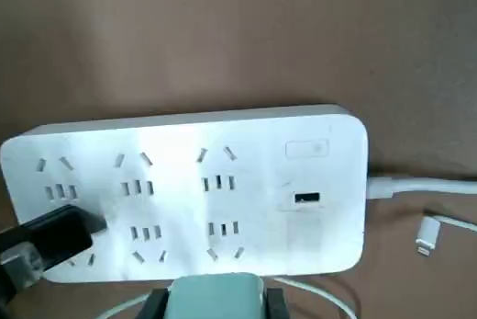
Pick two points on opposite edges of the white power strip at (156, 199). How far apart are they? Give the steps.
Physical size ≈ 18.2 cm
Opposite edges: (15, 209), (366, 186)
Size in the image = sqrt((366 - 15)^2 + (209 - 186)^2) = 352 px
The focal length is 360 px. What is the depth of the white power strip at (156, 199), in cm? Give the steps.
Distance from the camera = focal length * physical size / size in the image = 360 * 18.2 / 352 = 18.6 cm
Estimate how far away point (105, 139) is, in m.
0.172
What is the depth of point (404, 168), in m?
0.201
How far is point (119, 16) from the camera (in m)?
0.177
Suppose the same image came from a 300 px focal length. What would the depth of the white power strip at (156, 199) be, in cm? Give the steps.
Distance from the camera = focal length * physical size / size in the image = 300 * 18.2 / 352 = 15.5 cm
